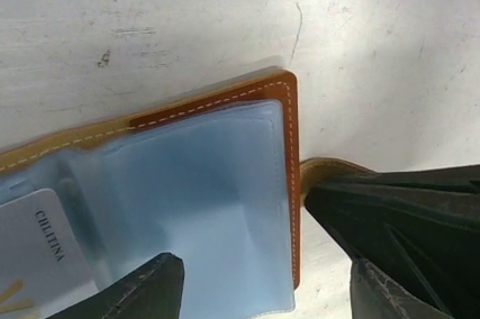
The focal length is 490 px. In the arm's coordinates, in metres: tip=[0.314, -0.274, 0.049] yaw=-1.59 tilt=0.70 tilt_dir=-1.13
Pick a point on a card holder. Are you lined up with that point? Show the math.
Card holder: pixel (182, 188)
Going straight down, the gripper lands at: (216, 222)
Offset right in the image ≈ -0.010 m
Offset up in the image ≈ 0.018 m
Image right, in the arm's axes = (cos(yaw), sin(yaw)) = (cos(-1.59), sin(-1.59)) = (-0.019, -1.000)
Image up, in the arm's axes = (-sin(yaw), cos(yaw)) = (1.000, -0.019)
Move = offset right × image right + offset up × image up = -0.010 × (-0.019, -1.000) + 0.018 × (1.000, -0.019) = (0.018, 0.010) m
Goal = tip + move = (0.314, -0.274) + (0.018, 0.010) = (0.332, -0.264) m
Length of the move = √(0.018² + 0.010²) = 0.021 m
Lined up (within 0.02 m)? 0.021 ≥ 0.02, so no
